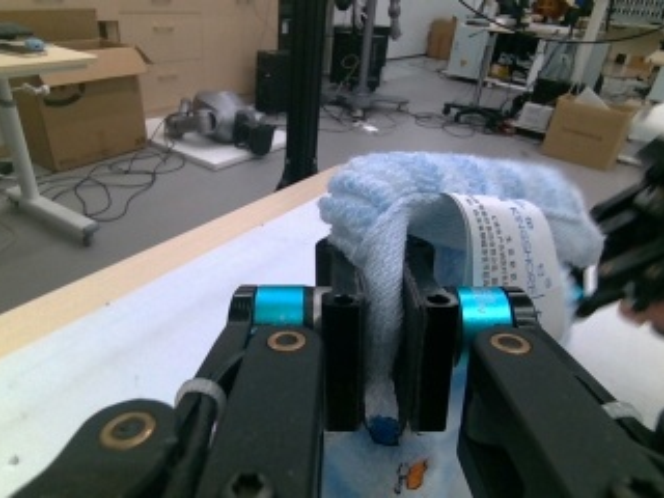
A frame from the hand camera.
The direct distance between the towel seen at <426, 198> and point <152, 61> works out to 2.94 m.
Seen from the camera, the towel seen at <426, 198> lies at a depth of 0.11 m.
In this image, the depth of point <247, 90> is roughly 3.31 m.
